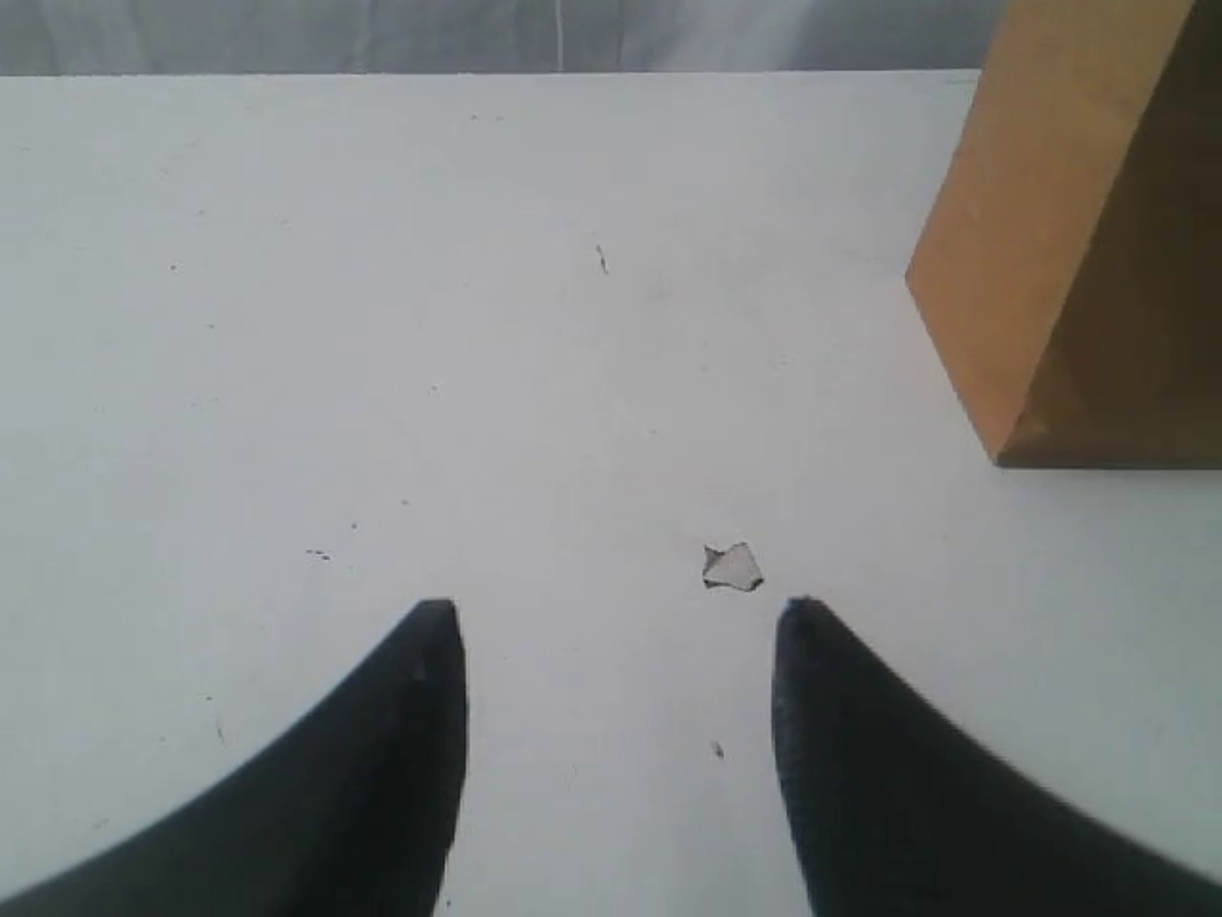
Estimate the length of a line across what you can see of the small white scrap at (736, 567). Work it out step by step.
Real size ≈ 1.9 cm
Edges: (703, 567), (758, 567)
Apparent size = 758 - 703 = 55 px
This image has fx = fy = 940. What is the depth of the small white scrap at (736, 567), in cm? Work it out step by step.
Distance from the camera = focal length · real size / apparent size = 940 · 1.9 / 55 = 32.5 cm
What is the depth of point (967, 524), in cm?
34.0
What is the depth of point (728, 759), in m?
0.262
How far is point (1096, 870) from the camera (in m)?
0.064
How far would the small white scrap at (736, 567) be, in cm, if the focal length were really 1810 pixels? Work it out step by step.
Distance from the camera = focal length · real size / apparent size = 1810 · 1.9 / 55 = 62.5 cm
